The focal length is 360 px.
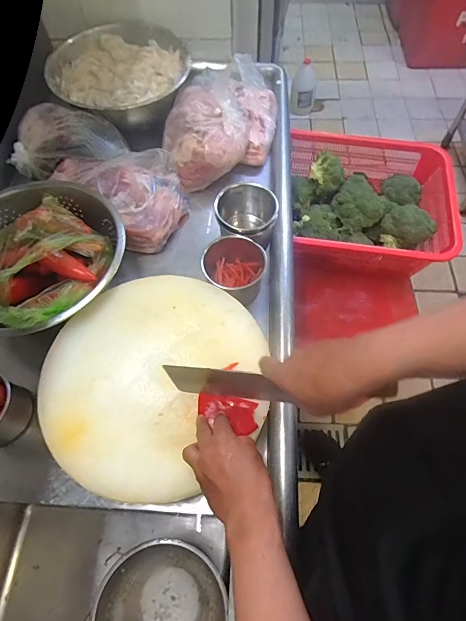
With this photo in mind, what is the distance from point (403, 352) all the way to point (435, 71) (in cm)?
250.8

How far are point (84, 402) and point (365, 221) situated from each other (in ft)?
2.595

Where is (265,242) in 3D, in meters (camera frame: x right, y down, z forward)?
(0.066, -0.136, 0.728)

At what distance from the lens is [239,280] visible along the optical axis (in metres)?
0.707

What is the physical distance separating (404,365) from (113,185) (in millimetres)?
701

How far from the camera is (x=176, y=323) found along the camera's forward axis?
0.619 meters

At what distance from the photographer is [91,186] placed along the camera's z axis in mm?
795

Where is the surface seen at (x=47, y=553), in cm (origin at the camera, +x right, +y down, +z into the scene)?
(-42.7, 56.2, 83.6)

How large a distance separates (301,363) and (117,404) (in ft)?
1.000

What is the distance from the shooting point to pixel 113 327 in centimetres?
60.9

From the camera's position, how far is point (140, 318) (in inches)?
24.48

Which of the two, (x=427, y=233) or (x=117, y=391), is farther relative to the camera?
(x=427, y=233)

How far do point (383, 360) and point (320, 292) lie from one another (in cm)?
64.6

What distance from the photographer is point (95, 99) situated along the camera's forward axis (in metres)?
0.847

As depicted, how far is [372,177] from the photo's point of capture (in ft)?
3.520

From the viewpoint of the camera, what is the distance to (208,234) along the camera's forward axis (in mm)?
774

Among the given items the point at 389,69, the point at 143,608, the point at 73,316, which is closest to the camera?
the point at 73,316

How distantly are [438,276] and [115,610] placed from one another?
5.146ft

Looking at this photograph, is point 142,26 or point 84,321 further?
point 142,26

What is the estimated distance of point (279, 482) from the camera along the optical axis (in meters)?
0.540

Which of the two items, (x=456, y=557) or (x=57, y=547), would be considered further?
(x=57, y=547)

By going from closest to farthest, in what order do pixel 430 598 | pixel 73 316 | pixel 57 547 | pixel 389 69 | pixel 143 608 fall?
pixel 430 598 < pixel 73 316 < pixel 143 608 < pixel 57 547 < pixel 389 69

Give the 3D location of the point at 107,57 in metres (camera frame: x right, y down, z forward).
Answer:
(-0.320, -0.646, 0.925)
